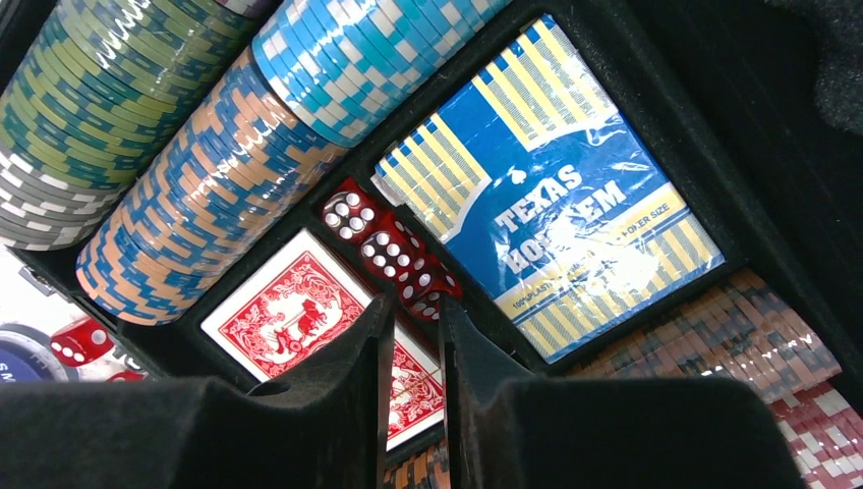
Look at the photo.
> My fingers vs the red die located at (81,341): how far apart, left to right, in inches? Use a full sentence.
The left/right gap between the gripper fingers and the red die located at (81,341) measures 6.1 inches left.
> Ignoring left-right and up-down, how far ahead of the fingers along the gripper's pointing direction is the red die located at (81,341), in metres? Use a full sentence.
Only counting the approach direction, the red die located at (81,341) is forward of the fingertip plane by 0.013 metres.
